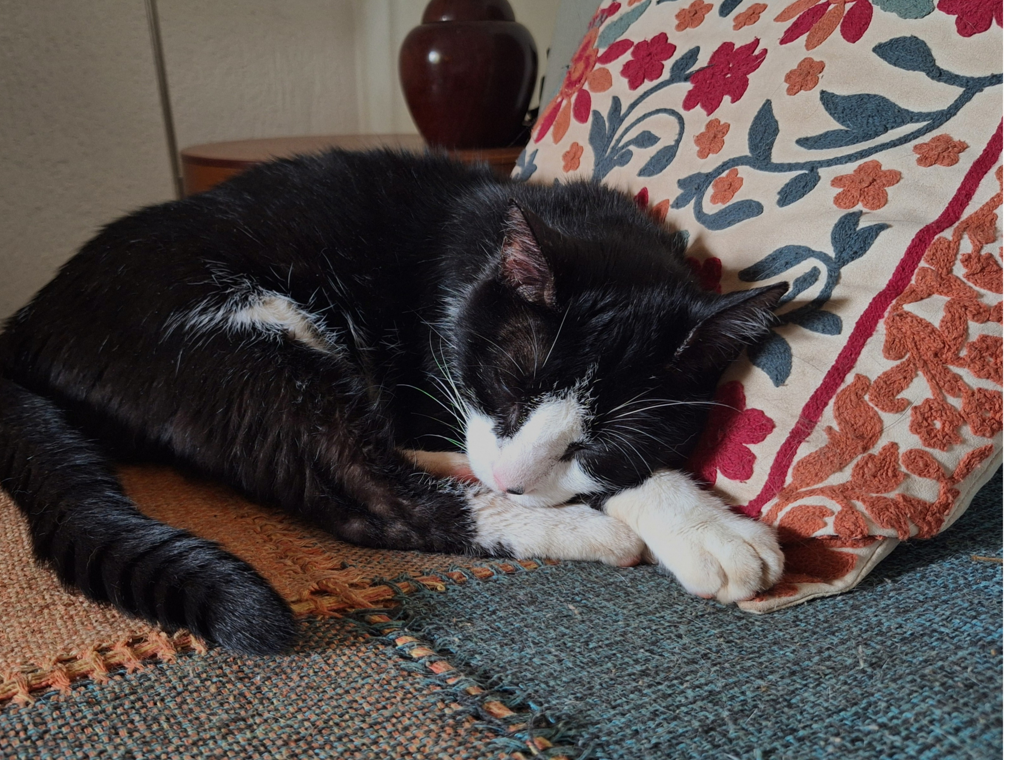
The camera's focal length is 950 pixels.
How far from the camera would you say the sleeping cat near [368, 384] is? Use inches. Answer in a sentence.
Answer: The sleeping cat near [368, 384] lies at roughly 24.2 in from the camera.
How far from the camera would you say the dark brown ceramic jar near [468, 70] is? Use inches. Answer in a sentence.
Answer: The dark brown ceramic jar near [468, 70] lies at roughly 35.4 in from the camera.
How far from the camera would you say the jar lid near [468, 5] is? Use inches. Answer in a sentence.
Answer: The jar lid near [468, 5] lies at roughly 36.4 in from the camera.
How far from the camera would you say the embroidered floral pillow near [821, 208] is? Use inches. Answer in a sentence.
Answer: The embroidered floral pillow near [821, 208] lies at roughly 20.6 in from the camera.
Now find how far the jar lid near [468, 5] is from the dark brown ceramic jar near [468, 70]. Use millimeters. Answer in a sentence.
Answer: The 3D distance between the dark brown ceramic jar near [468, 70] and the jar lid near [468, 5] comes to 76 mm.
